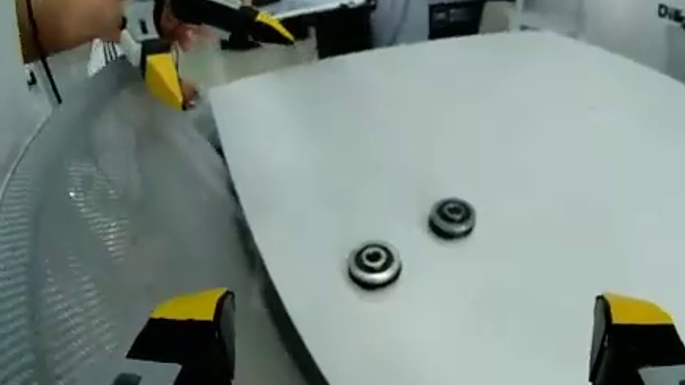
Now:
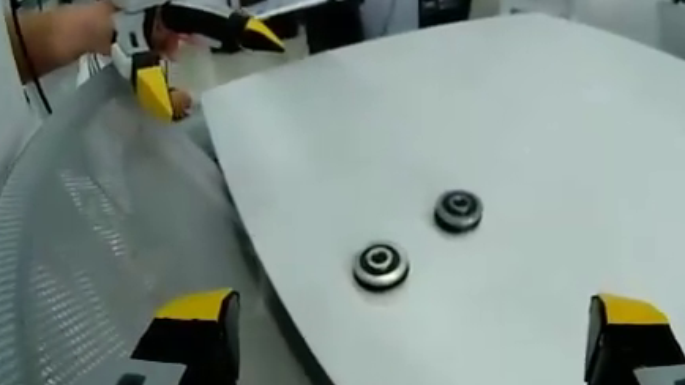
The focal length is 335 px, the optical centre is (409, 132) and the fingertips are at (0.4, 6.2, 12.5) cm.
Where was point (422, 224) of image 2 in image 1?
[416, 229]
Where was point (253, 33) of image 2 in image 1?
[262, 25]
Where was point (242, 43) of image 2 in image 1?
[251, 35]
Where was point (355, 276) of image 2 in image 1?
[350, 274]
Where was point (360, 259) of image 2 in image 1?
[355, 257]
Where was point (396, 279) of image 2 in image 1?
[389, 278]
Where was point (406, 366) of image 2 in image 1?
[395, 362]
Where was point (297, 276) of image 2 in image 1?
[294, 271]
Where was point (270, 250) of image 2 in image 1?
[270, 245]
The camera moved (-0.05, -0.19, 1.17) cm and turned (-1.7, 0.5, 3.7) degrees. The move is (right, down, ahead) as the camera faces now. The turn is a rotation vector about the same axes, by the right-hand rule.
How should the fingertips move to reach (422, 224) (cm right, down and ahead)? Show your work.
Match in image 1: (416, 229)
Lens distortion: small
Without the rotation = (416, 229) rotated by (1.7, -0.5, -3.7) degrees = (419, 218)
Disparity in y = 218 - 224 = -6 px, too small to triangulate
Depth ≈ 29.2 cm
Right of the camera ≈ 1.2 cm
Down from the camera ≈ 8.3 cm
From the fingertips = (right, down, depth) - fingertips = (1.2, 8.3, 29.2) - (0.4, 6.2, 12.5) = (0.8, 2.1, 16.7) cm
Between the fingers? no
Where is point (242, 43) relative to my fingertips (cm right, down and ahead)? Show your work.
Match in image 1: (251, 35)
Lens distortion: too large to triangulate
Depth ≈ 28.2 cm
Right of the camera ≈ -15.9 cm
Down from the camera ≈ -8.5 cm
From the fingertips = (right, down, depth) - fingertips = (-15.9, -8.5, 28.2) - (0.4, 6.2, 12.5) = (-16.3, -14.7, 15.7) cm
Between the fingers? no
